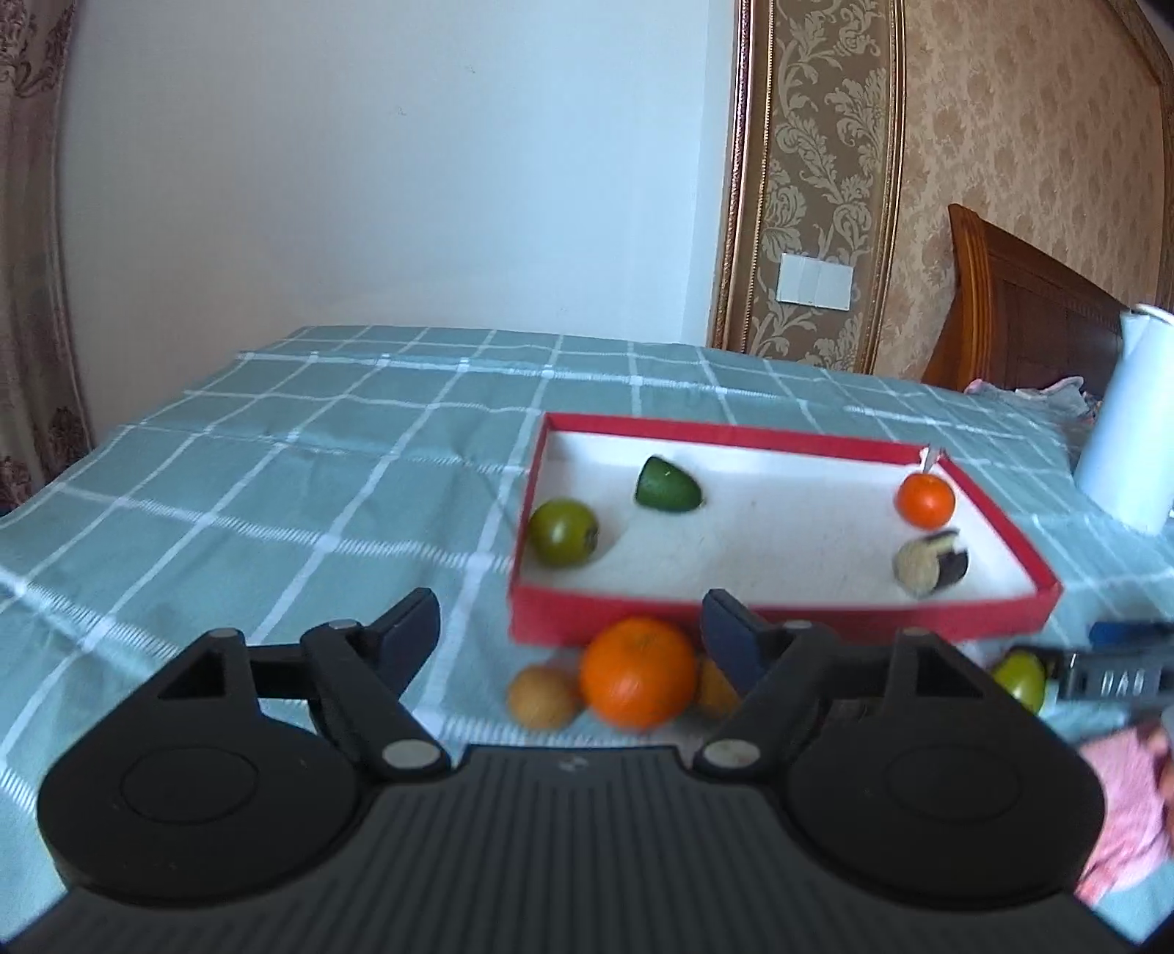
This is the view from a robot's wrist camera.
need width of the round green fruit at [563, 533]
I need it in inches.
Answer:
about 1.4 in
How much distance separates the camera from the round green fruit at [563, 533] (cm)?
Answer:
about 25.9 cm
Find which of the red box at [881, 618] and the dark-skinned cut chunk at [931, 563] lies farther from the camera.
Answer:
the dark-skinned cut chunk
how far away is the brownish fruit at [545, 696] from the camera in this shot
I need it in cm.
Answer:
about 18.1 cm
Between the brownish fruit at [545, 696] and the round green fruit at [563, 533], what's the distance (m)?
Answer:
about 0.093 m
